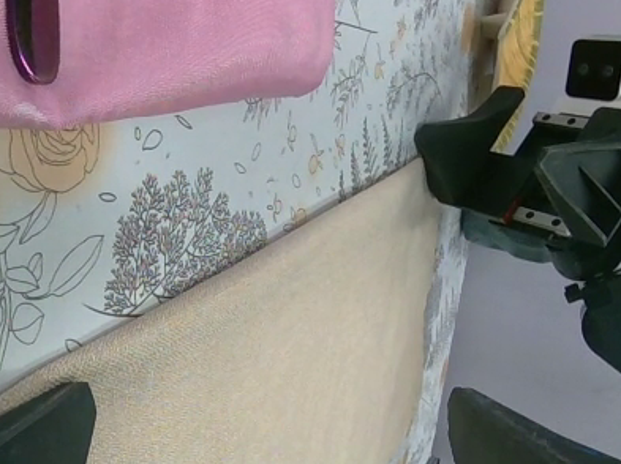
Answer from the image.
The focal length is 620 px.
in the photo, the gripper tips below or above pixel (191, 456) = Above.
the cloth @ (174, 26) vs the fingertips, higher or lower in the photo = Higher.
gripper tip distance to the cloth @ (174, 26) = 9 centimeters.
